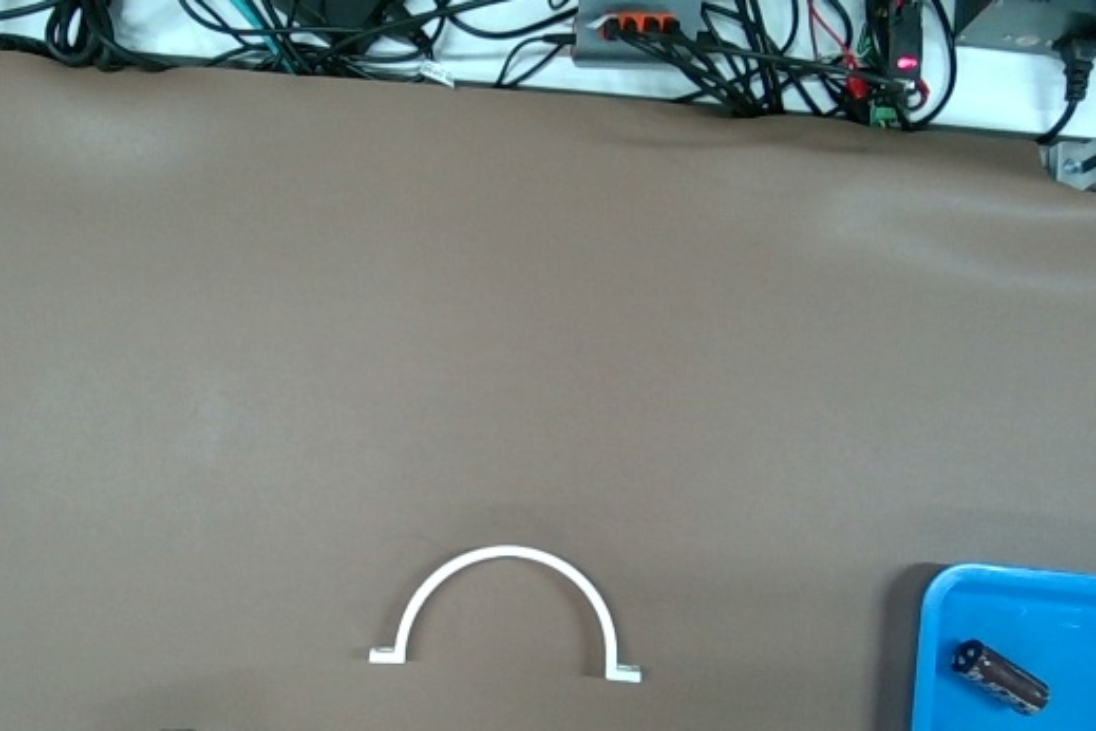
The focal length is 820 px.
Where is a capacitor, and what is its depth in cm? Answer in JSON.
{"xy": [978, 662], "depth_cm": 59.8}
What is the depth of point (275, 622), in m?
0.613
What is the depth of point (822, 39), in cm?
65.3
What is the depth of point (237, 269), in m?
0.626
